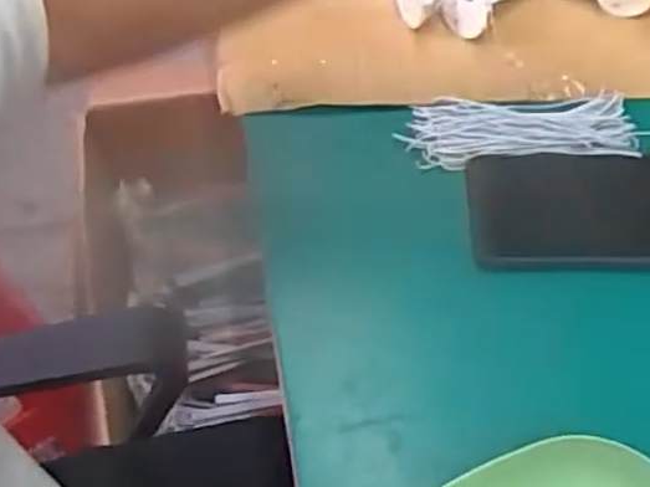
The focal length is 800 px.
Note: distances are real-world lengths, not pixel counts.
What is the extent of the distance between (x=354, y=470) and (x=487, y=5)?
1.053 ft

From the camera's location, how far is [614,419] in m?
0.396

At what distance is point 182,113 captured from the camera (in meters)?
1.126

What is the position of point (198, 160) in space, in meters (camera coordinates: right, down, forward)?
(-0.179, -0.117, 1.137)

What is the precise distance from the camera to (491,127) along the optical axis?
0.493 meters

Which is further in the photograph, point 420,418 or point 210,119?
point 210,119

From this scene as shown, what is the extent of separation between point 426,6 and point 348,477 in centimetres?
31.3

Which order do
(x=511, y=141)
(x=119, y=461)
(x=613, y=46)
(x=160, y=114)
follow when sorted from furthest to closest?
(x=160, y=114) → (x=119, y=461) → (x=613, y=46) → (x=511, y=141)

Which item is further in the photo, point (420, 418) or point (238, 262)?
point (238, 262)

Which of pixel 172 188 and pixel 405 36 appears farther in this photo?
pixel 172 188

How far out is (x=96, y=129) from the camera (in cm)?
112.7

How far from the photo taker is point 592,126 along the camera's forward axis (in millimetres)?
492

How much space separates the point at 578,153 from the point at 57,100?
29.30 inches

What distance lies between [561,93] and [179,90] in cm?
64.4

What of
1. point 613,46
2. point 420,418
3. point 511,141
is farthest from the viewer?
point 613,46

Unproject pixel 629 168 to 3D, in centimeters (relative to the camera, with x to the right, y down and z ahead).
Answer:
(18.3, -4.5, 47.2)

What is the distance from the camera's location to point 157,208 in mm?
1142

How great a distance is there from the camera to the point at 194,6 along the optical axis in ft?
1.319

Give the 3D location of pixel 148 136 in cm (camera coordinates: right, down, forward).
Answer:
(-24.7, -15.1, 113.3)

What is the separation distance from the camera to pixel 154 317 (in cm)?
63.4

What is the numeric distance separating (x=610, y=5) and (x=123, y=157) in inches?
30.05

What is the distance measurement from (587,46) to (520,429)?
0.288 meters

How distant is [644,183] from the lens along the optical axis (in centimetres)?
46.3
